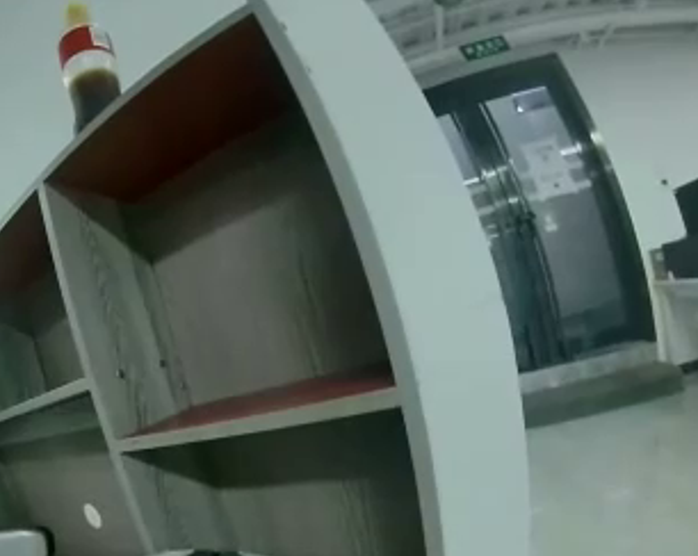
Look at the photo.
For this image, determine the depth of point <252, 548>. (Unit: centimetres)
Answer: Maybe 33.1 centimetres.
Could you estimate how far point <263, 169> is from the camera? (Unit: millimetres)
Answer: It's 360 millimetres away.
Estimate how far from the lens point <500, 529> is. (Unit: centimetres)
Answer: About 29.9 centimetres from the camera.
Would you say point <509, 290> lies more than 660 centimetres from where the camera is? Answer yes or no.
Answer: No.
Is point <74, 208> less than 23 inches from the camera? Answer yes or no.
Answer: Yes.
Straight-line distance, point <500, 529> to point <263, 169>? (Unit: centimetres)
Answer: It comes to 43.7 centimetres.
